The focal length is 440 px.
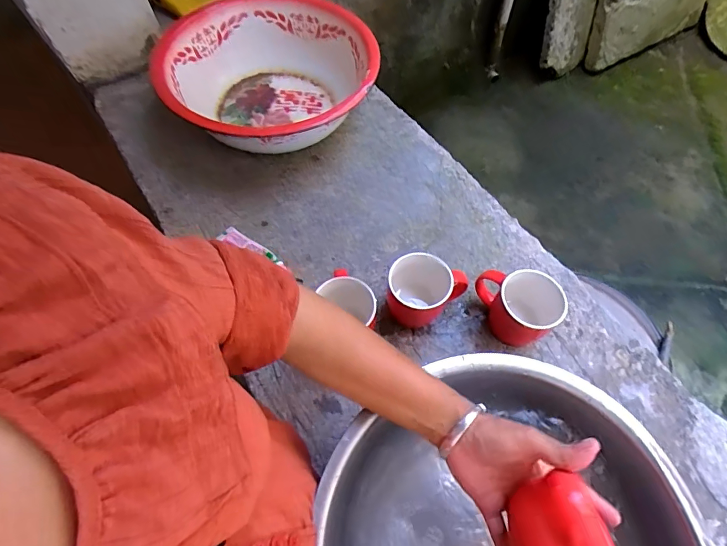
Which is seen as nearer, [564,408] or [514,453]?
[514,453]

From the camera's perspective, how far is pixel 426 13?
171.0cm

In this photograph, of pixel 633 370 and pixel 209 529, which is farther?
pixel 633 370

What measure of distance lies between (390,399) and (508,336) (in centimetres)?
24.5

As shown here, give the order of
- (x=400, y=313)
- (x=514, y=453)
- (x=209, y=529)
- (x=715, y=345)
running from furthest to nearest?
(x=715, y=345), (x=400, y=313), (x=514, y=453), (x=209, y=529)

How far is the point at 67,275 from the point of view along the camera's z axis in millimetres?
192

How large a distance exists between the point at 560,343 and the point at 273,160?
0.537m

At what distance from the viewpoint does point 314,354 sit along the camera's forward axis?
0.393 m

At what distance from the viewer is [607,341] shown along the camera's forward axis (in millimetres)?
612

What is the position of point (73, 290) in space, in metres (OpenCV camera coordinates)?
(-0.129, 0.008, 0.197)

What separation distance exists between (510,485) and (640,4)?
2.463 metres

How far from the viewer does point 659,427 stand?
559mm

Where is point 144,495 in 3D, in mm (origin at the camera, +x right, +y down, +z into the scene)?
(-98, 99, 197)

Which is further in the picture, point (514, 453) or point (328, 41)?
point (328, 41)

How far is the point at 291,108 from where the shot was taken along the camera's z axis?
82.7 centimetres

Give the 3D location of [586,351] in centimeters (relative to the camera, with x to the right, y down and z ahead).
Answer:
(30.3, 10.6, 60.1)

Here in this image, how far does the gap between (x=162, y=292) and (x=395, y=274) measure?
15.20 inches

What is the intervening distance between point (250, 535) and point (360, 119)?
708 millimetres

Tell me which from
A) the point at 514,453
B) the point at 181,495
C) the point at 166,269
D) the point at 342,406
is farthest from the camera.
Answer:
the point at 342,406

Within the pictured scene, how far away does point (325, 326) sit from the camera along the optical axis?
38.6cm

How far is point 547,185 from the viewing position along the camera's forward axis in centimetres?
185.9

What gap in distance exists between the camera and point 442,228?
2.277 feet

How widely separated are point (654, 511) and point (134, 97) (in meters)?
0.996
